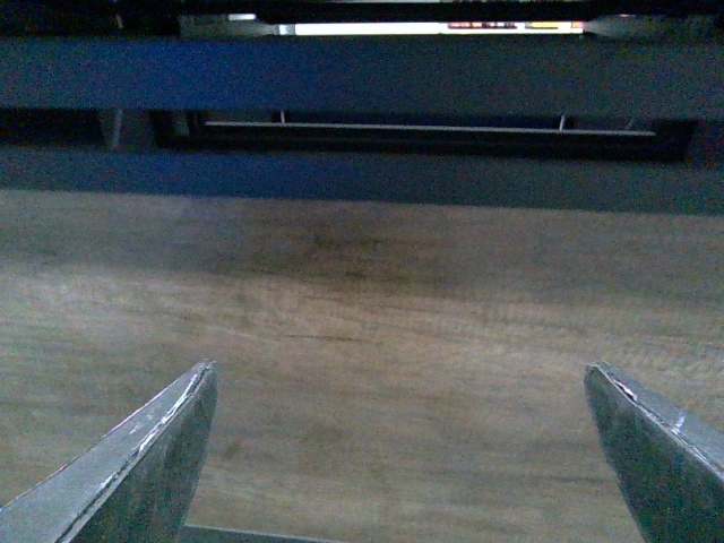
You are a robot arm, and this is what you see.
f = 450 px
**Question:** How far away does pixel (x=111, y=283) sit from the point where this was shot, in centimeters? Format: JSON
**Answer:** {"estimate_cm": 33.0}

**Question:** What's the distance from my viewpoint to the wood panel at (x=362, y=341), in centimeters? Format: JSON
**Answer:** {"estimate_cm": 33.4}

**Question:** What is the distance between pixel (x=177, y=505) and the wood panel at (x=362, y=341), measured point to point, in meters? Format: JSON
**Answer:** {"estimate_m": 0.254}

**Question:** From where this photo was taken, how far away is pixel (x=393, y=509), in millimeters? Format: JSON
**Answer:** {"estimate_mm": 429}

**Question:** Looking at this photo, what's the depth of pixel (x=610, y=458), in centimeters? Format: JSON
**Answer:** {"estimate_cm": 9.2}

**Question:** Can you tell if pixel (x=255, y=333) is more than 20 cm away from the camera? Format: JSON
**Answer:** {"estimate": true}

